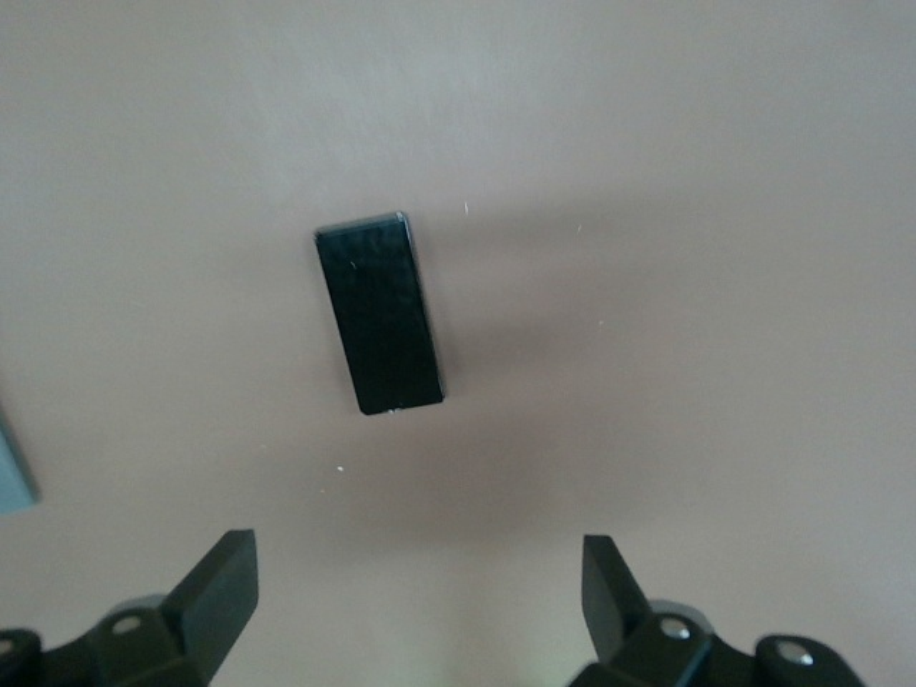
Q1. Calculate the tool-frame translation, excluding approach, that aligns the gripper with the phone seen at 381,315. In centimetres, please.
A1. Left by 4.9 cm, up by 5.2 cm.

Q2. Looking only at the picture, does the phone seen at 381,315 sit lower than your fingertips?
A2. No.

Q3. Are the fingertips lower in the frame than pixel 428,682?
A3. No.

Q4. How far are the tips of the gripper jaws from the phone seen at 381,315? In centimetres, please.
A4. 28.7 cm.

